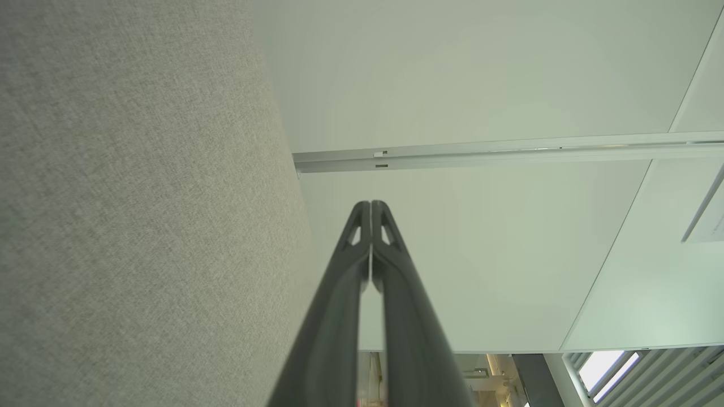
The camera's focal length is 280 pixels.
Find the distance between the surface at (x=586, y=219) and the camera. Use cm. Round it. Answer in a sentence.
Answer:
The depth of the surface at (x=586, y=219) is 68 centimetres.
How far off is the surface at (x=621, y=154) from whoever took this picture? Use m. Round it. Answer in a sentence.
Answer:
From where the picture was taken, the surface at (x=621, y=154) is about 0.58 metres away.
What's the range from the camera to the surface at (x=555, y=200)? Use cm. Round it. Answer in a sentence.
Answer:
The surface at (x=555, y=200) is at a depth of 67 centimetres.
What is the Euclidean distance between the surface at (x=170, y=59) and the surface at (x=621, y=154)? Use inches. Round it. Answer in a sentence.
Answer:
distance from the surface at (x=170, y=59) to the surface at (x=621, y=154) is roughly 32 inches
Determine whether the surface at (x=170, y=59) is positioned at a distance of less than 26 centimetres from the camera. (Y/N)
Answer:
Y
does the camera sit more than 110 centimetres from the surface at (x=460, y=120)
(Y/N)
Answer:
N
